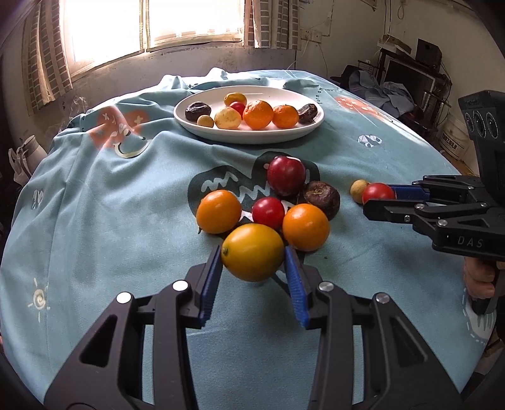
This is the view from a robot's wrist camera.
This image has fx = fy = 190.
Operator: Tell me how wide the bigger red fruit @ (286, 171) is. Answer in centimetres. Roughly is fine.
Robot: 4cm
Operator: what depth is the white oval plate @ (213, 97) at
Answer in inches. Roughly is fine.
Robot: 14in
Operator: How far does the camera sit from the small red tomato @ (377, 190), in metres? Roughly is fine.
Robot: 0.14m
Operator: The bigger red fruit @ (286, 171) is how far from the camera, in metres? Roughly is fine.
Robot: 0.18m
